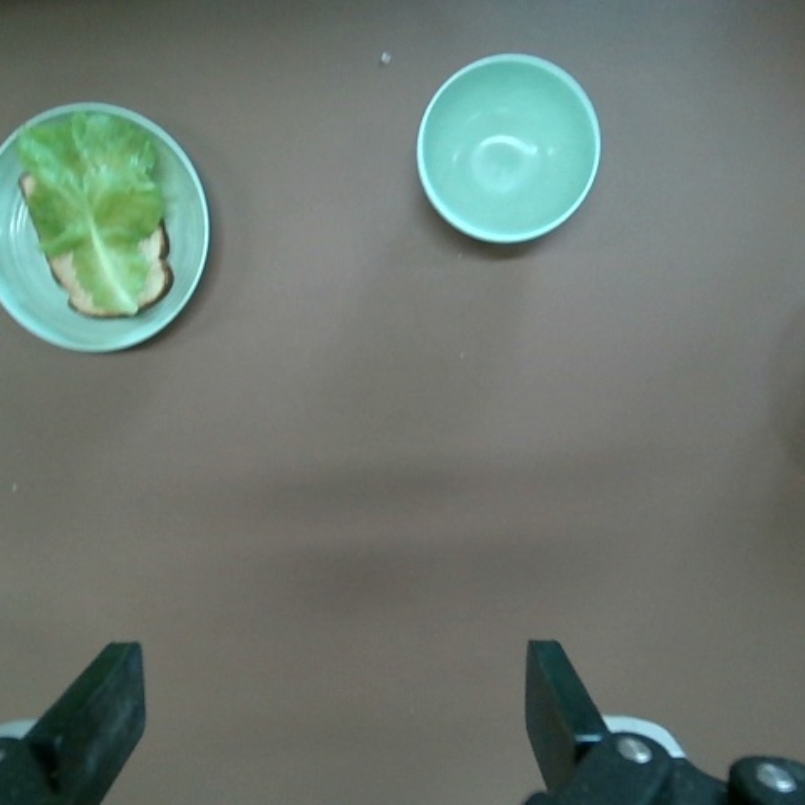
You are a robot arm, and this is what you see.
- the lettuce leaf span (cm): 16.6
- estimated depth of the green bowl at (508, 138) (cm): 51.3
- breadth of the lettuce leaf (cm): 11.1
